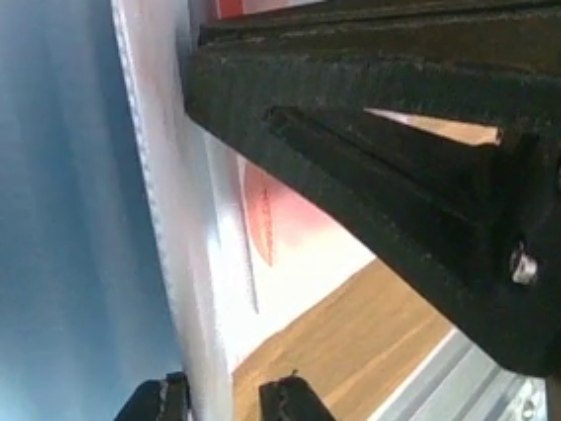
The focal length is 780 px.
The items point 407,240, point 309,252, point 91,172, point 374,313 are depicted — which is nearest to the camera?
point 91,172

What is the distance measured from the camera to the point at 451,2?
0.121 metres

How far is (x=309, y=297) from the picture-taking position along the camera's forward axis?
188 millimetres

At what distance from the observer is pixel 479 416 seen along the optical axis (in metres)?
0.330

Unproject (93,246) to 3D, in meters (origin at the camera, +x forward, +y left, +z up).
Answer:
(0.122, 0.030, -0.006)

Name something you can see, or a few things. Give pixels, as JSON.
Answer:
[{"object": "clear plastic sleeve leaf", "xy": [184, 261]}]

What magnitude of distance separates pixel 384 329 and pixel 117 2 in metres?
0.158

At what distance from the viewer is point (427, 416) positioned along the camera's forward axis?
0.286m

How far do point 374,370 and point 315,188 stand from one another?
11.5cm

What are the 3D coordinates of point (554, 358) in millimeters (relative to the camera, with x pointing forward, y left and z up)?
(136, -46, -25)

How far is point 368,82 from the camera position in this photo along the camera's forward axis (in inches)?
4.62

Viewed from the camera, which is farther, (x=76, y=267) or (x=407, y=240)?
(x=407, y=240)

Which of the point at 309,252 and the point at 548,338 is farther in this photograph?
the point at 309,252

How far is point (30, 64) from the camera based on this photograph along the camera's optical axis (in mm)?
106

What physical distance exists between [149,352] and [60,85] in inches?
2.00

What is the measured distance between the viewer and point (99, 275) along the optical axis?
125 mm

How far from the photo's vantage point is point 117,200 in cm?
12.5
